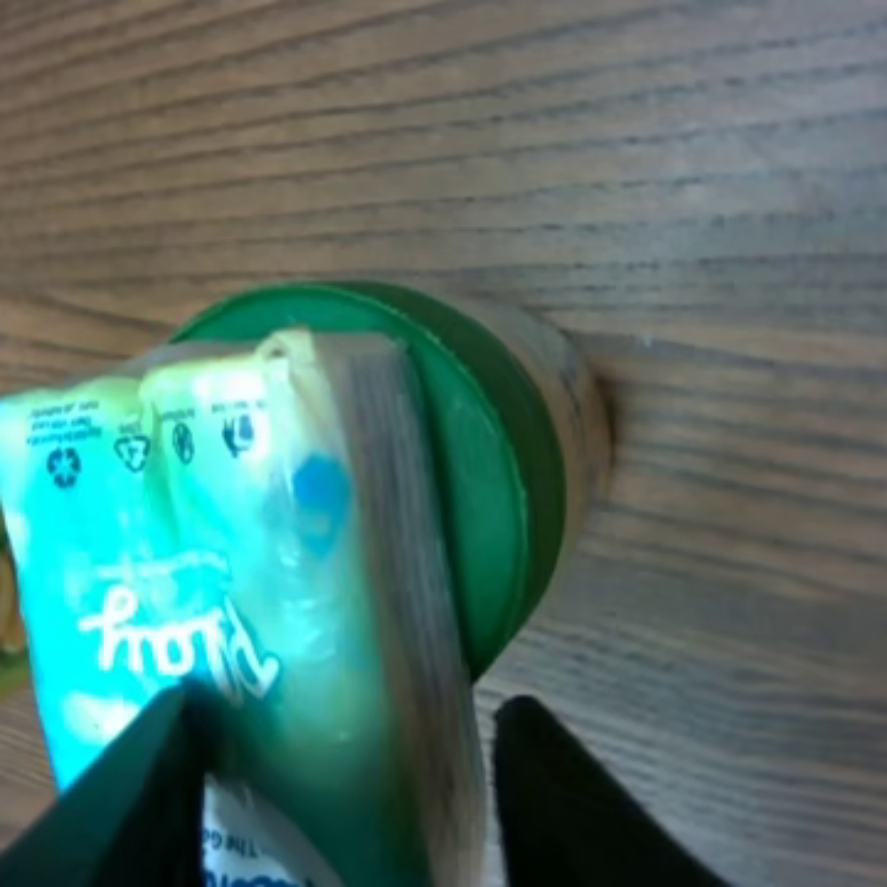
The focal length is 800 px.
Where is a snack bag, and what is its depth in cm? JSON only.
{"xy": [218, 484], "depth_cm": 8.4}
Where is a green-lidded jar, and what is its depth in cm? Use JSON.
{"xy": [518, 422], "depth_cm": 10.6}
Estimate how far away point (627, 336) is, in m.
0.17
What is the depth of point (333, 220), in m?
0.19
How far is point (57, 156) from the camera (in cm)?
22.5
